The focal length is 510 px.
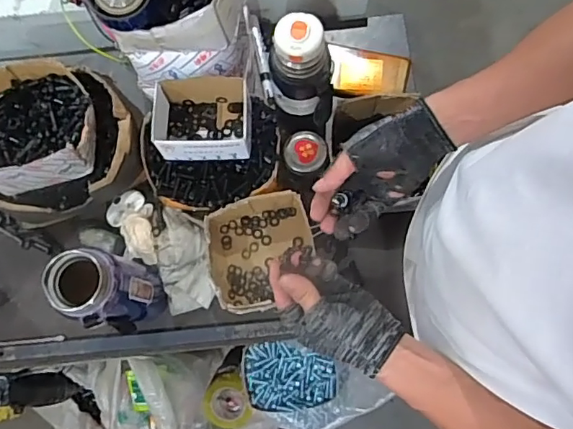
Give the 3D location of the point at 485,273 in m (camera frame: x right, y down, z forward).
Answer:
(0.152, 0.045, 0.389)

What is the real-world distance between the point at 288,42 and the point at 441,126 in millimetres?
188

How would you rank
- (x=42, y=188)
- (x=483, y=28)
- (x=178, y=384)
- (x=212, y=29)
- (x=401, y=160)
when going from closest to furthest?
1. (x=401, y=160)
2. (x=212, y=29)
3. (x=42, y=188)
4. (x=178, y=384)
5. (x=483, y=28)

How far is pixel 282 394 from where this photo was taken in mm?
969

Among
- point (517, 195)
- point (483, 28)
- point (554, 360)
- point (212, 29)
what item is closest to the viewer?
point (554, 360)

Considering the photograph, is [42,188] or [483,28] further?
[483,28]

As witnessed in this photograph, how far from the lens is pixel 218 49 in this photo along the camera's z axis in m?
0.615

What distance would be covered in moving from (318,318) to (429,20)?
1.384 meters

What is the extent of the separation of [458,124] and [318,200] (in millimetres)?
159

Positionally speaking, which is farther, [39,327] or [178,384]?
[178,384]

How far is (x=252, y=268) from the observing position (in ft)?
2.413

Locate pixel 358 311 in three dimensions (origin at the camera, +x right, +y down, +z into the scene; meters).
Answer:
(0.071, 0.096, 0.507)

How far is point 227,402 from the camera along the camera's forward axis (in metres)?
1.210

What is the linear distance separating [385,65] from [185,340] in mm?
503

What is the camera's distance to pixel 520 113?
0.475m

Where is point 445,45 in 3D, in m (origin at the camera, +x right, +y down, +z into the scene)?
(0.489, -0.519, 1.569)

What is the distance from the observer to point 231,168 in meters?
0.693

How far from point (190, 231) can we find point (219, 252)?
0.051m

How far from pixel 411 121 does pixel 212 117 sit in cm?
29.2

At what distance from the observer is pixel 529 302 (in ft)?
1.126

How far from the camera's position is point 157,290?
0.700m

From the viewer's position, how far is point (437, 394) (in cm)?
46.5

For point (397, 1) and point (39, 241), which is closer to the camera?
point (39, 241)
